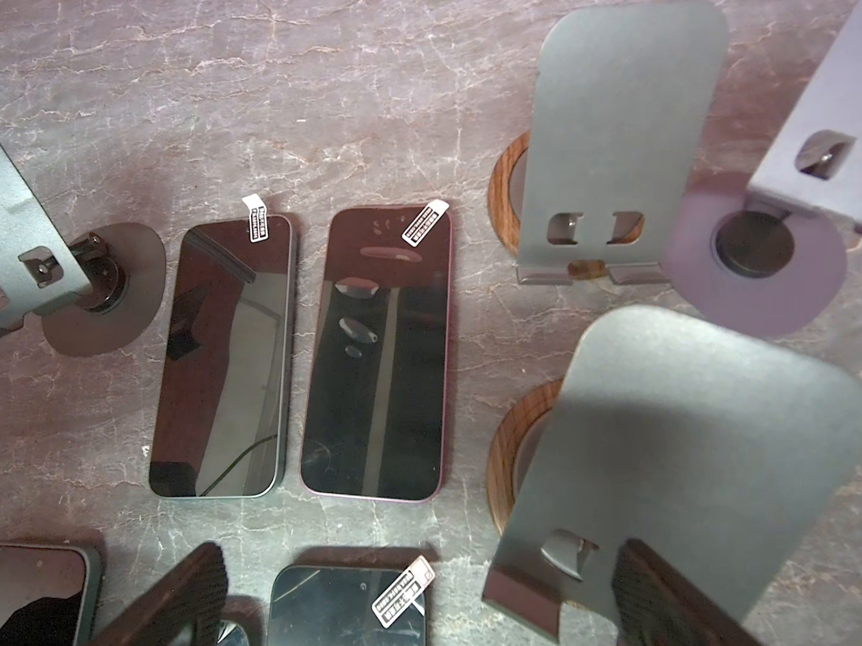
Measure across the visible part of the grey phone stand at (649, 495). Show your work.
Real span ≈ 9.1 cm
Endpoints: (584, 607), (744, 335)
Apparent span = sqrt((744 - 584)^2 + (607 - 335)^2) = 316 px
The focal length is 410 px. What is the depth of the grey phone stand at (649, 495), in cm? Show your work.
Depth = focal length * real span / apparent span = 410 * 9.1 / 316 = 11.8 cm
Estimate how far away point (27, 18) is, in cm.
34.2
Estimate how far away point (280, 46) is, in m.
0.293
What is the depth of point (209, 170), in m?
0.270
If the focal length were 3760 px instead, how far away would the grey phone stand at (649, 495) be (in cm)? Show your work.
Depth = focal length * real span / apparent span = 3760 * 9.1 / 316 = 108.3 cm
